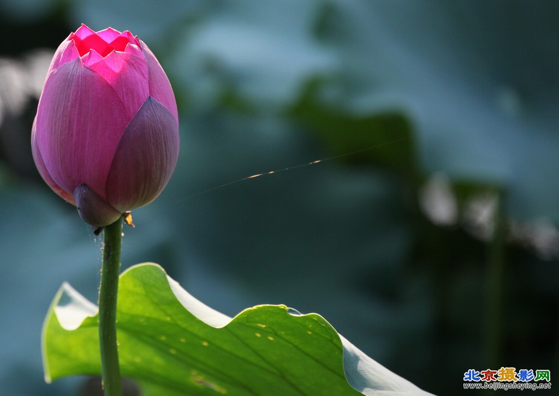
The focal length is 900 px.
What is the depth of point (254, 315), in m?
0.557
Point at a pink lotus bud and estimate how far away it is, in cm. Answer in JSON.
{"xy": [105, 125], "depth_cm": 48.1}
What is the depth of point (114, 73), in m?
0.484
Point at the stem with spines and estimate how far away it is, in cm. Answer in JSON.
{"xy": [111, 310], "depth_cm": 48.9}
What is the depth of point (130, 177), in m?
0.484
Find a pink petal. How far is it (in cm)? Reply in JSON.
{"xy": [78, 126], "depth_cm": 47.8}
